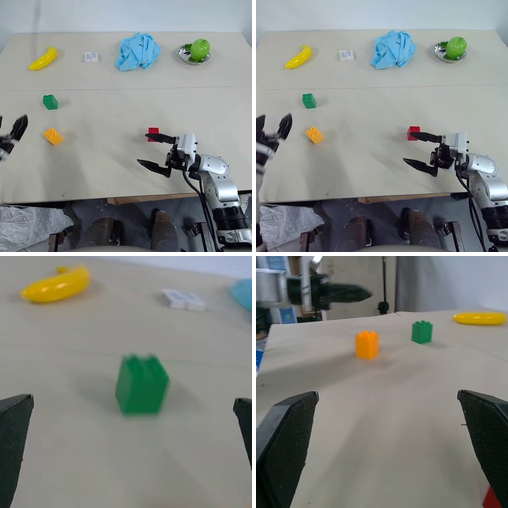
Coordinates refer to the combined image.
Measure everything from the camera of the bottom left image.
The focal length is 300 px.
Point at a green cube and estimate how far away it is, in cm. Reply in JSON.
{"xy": [142, 384], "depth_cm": 21.9}
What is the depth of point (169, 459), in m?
0.20
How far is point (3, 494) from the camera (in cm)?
7.4
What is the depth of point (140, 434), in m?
0.22
